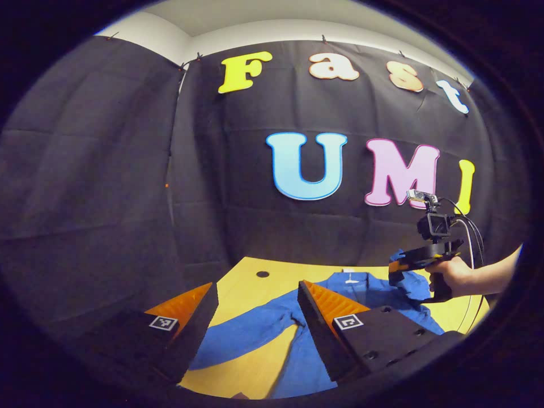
[INFO] nearest pick (the table seen at x=240, y=284, point x=323, y=196): the table seen at x=240, y=284
[INFO] depth to point x=109, y=198: 513 millimetres
[INFO] range the table seen at x=240, y=284 to point x=305, y=224: 395 millimetres
